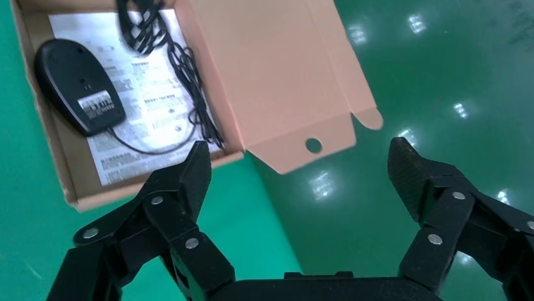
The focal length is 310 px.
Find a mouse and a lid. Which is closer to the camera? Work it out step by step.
Mouse: pixel (77, 92), depth ≈ 32.1 cm
Lid: pixel (299, 153), depth ≈ 40.3 cm
Depths: 32.1 < 40.3
Closer to the camera: mouse
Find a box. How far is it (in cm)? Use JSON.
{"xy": [21, 33], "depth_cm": 31.5}
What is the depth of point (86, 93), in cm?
32.6
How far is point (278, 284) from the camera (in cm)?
6.9
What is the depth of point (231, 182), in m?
0.40
